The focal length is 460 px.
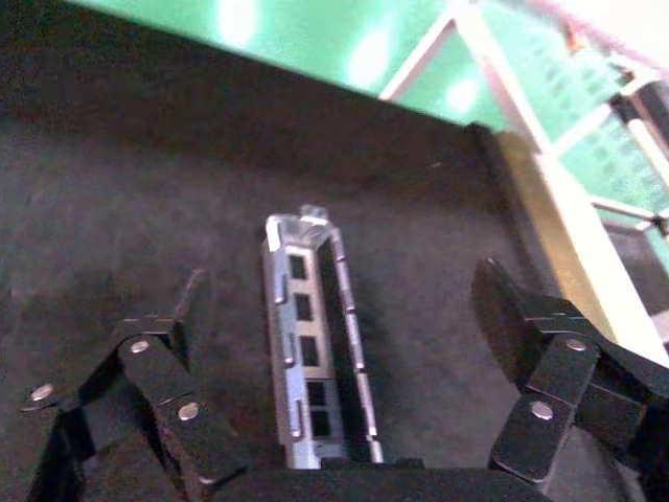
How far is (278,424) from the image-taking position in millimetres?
200

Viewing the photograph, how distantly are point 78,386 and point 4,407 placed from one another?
0.285 feet

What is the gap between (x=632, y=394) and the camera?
0.104 m

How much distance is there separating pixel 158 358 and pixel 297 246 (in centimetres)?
14.6

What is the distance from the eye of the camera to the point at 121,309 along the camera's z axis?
0.620ft

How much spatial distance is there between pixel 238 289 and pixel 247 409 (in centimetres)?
5.7

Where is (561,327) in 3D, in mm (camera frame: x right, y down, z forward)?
(61, 21, 124)

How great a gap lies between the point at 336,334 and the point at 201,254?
3.06 inches

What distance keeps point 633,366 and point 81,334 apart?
0.184m

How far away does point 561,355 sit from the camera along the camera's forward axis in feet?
0.357

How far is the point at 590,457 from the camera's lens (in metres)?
0.282

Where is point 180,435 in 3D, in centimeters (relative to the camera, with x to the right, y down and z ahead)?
(-2.9, 3.4, 8.3)

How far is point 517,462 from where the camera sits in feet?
0.257

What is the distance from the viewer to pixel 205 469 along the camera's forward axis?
0.249 ft

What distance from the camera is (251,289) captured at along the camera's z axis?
8.91 inches

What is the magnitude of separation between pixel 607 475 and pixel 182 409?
29.8 centimetres

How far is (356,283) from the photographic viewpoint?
0.259 m

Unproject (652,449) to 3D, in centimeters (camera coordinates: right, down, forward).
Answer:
(6.9, 4.3, 10.0)
